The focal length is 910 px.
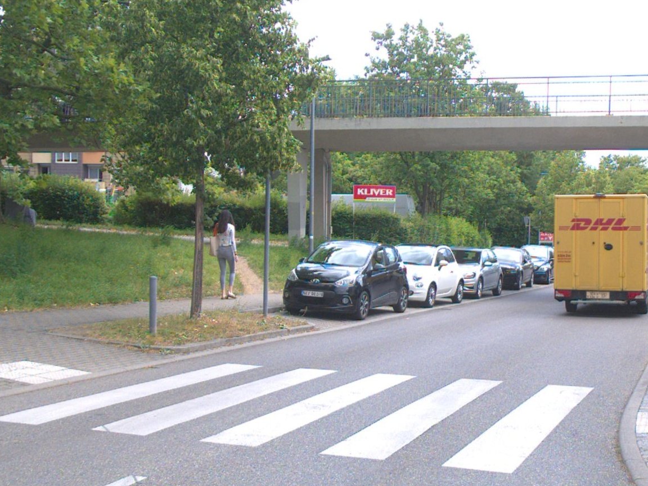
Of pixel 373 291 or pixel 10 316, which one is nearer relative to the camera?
pixel 10 316

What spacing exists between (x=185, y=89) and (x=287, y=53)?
5.26 feet

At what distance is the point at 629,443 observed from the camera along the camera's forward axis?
6.69 m

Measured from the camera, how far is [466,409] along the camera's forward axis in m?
8.09

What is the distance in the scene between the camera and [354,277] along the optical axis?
1797cm

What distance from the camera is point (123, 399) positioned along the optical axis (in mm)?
8526

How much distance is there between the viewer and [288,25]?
13.7m

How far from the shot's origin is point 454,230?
164 ft

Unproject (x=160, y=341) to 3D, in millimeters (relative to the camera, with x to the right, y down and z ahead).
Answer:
(-2139, 1228, 12167)

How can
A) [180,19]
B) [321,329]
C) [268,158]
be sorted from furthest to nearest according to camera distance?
1. [321,329]
2. [268,158]
3. [180,19]

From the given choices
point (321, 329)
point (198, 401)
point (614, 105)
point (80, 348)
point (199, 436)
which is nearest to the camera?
point (199, 436)

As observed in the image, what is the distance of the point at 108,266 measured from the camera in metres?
20.3

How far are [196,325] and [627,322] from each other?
9.35m

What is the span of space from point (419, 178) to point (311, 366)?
104 feet

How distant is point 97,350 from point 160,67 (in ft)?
16.7

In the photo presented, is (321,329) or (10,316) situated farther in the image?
(321,329)

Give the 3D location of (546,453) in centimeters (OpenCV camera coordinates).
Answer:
(160, 145, 644)

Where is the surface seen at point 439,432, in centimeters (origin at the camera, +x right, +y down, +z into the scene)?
(90, 142, 706)

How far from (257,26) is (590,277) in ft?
33.8

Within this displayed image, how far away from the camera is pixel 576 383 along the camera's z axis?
967 centimetres

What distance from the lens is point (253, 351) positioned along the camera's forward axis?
12462mm

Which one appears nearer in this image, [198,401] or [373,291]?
[198,401]

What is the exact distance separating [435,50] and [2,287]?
30.7m
